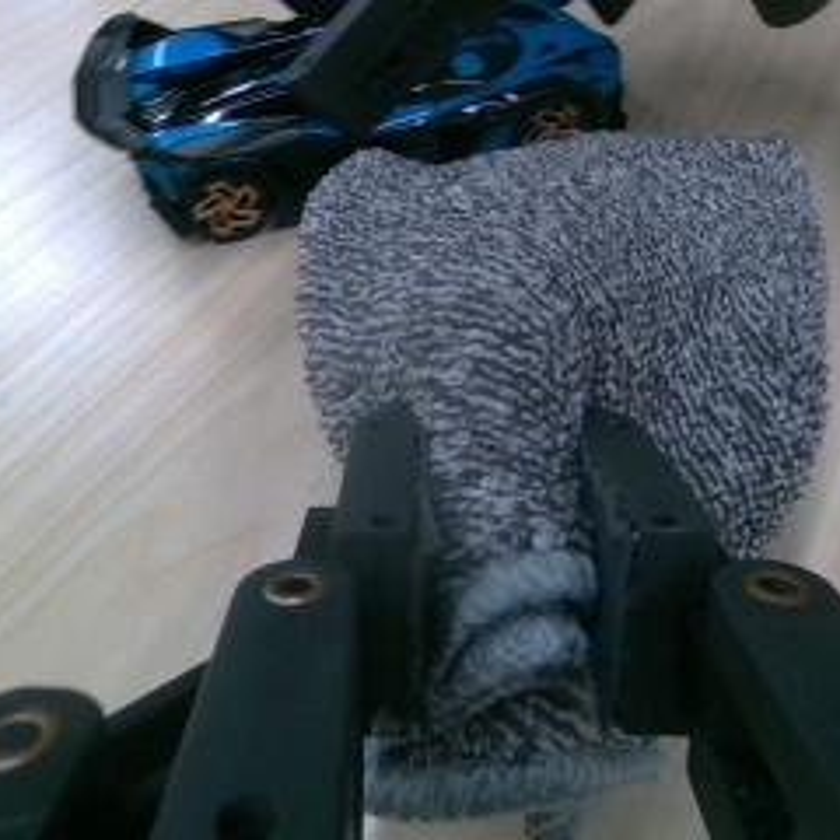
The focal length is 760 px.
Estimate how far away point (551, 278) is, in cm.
10.4
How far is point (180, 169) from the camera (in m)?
0.185
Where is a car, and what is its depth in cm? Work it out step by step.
Position in the image: (187, 99)
Edge pixels: (90, 130), (622, 111)
Apparent size = sqrt((622 - 90)^2 + (130 - 111)^2) = 532 px
Physical size: about 14.2 cm
Distance = focal length * physical size / apparent size = 760 * 14.2 / 532 = 20.3 cm
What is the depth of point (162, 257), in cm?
20.5
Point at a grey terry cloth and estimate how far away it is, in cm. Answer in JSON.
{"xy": [547, 278], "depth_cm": 10.4}
